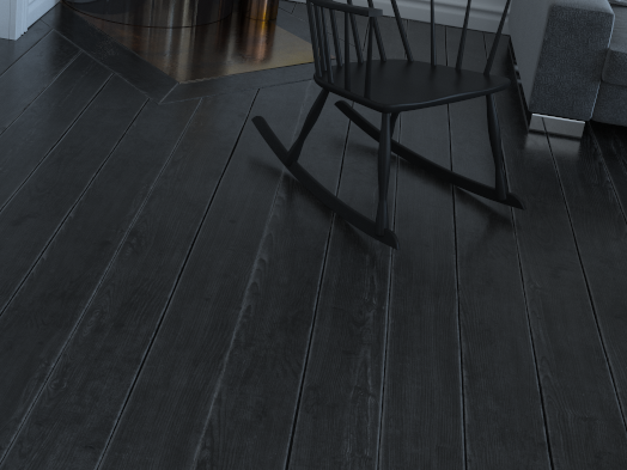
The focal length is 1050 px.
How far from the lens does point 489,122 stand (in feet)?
10.1

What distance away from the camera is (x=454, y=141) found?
359 cm

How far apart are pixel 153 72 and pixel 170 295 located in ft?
4.70

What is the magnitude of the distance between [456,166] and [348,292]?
0.90 metres

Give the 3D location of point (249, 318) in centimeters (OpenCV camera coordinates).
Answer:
(-15, 19, 253)

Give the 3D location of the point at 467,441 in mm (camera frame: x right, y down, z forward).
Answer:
(312, 413, 2258)

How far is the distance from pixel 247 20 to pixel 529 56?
1.26 metres

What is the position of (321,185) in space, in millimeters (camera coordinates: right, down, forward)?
(22, -142, 3079)

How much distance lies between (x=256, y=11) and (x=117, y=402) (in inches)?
101

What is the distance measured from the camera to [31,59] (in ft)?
12.2

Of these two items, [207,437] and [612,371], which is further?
[612,371]

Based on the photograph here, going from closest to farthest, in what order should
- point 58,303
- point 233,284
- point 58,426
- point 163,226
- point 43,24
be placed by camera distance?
point 58,426
point 58,303
point 233,284
point 163,226
point 43,24

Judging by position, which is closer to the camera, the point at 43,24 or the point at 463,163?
the point at 463,163

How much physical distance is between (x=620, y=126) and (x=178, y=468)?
247 cm

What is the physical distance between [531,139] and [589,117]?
217 millimetres

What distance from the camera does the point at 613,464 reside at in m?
2.26

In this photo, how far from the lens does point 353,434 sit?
87.6 inches

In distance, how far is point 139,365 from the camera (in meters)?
2.31

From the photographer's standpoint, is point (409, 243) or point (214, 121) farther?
point (214, 121)

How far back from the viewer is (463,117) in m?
3.79

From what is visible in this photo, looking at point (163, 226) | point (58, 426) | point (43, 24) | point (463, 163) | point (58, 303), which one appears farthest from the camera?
point (43, 24)

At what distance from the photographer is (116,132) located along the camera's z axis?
3.29 metres

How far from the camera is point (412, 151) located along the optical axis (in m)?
3.37
